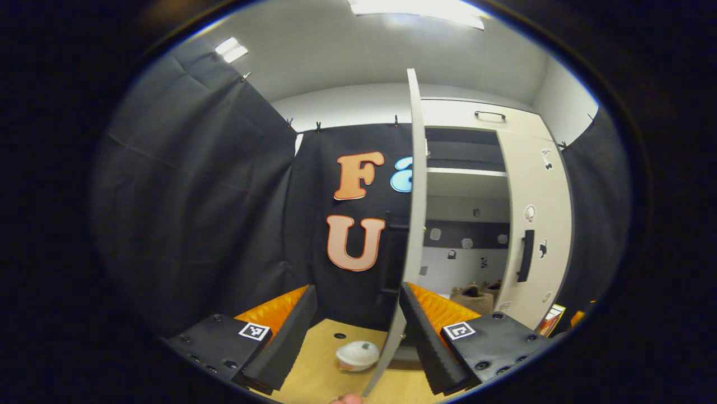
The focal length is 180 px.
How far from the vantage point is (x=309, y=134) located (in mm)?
1158

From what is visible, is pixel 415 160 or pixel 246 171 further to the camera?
pixel 246 171

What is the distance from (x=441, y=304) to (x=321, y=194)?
97.9 centimetres

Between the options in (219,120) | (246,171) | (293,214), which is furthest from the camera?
(293,214)

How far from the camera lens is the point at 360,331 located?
2.388 feet

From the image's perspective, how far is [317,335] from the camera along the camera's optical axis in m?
0.649

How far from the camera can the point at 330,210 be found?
987mm

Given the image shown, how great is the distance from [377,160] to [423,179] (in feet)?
2.654

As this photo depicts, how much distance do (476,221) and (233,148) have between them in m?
1.111

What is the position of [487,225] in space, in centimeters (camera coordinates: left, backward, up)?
(-52.5, -58.0, -9.4)

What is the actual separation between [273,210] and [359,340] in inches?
34.77

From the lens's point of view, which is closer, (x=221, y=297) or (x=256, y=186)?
(x=221, y=297)

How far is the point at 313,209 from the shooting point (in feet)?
3.390

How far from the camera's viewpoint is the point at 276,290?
81.4 centimetres

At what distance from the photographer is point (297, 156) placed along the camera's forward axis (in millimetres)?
1102

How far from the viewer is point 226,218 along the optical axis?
2.057 ft

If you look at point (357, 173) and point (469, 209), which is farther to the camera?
point (357, 173)

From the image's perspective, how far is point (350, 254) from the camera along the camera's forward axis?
2.956 ft

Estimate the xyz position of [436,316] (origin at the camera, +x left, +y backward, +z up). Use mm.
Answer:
(-50, -83, -78)

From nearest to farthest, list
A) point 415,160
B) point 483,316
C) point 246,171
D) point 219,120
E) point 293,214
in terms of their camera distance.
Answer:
point 483,316 < point 415,160 < point 219,120 < point 246,171 < point 293,214

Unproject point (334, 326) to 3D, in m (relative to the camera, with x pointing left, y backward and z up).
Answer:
(0.120, -0.775, -0.756)

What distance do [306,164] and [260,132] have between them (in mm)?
385

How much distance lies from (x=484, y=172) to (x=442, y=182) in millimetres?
147
